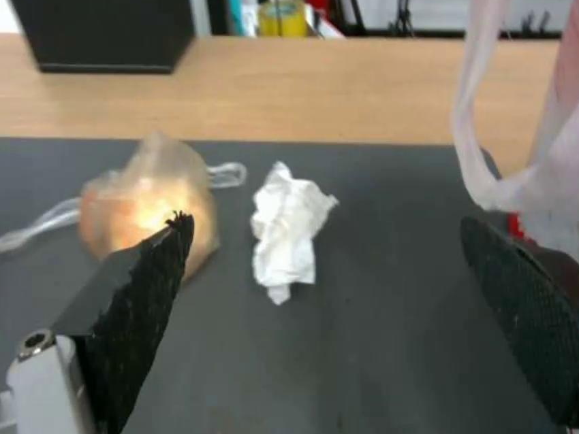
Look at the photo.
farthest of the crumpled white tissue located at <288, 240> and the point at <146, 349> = the crumpled white tissue located at <288, 240>
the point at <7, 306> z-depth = 0.259m
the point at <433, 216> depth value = 0.293m
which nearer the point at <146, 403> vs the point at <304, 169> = the point at <146, 403>
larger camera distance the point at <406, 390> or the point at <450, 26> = the point at <450, 26>
